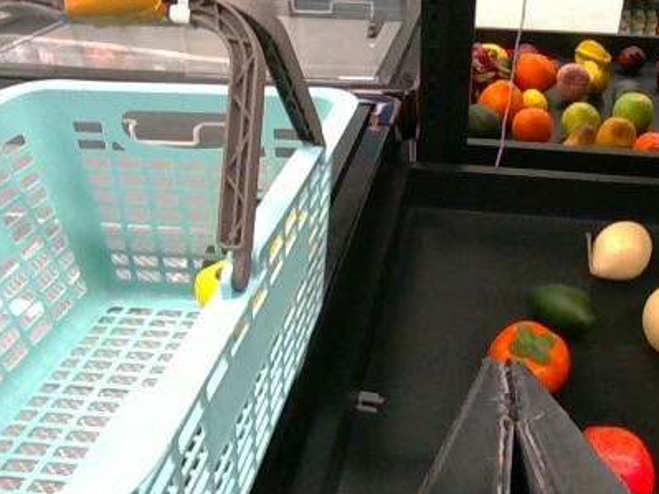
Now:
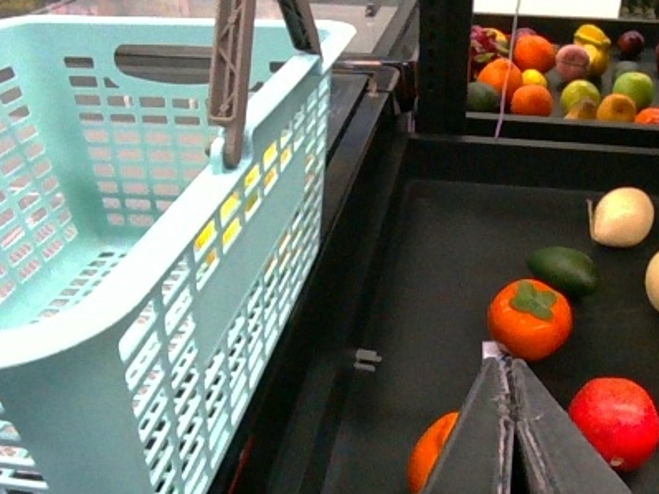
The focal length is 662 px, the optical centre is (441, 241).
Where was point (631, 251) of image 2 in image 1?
[630, 284]
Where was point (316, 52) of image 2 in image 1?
[319, 143]
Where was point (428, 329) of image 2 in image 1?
[429, 369]
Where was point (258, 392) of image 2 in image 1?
[264, 464]
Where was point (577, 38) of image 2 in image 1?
[578, 54]
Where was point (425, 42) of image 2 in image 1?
[426, 74]
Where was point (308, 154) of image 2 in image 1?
[311, 227]
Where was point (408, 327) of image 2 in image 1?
[410, 367]
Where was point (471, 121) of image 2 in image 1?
[472, 147]
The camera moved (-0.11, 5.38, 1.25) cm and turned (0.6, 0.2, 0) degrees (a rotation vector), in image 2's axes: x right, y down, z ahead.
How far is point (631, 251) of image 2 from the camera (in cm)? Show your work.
In image 1: (630, 284)
Lens distortion: small
With the camera's turn undone = (630, 284) rotated by (-0.6, -0.2, 0) degrees = (628, 291)
Parallax in y = 291 - 251 = 40 px
Pixels from centre = 291 - 241 = 50 px
Depth = (focal length * move down - pixels from centre * move ahead) / parallax = (662 * 5.38 - 50 * 1.25) / 40 = (3561.56 - 62.5) / 40 = 3499.06 / 40 = 87.5 cm
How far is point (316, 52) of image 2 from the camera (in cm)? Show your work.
In image 1: (319, 143)
Lens distortion: small
With the camera's turn undone = (319, 143) rotated by (-0.6, -0.2, 0) degrees = (317, 150)
Parallax in y = 150 - 52 = 98 px
Pixels from centre = 150 - 241 = -91 px
Depth = (focal length * move down - pixels from centre * move ahead) / parallax = (662 * 5.38 - (-91) * 1.25) / 98 = (3561.56 - (-113.75)) / 98 = 3675.31 / 98 = 37.5 cm
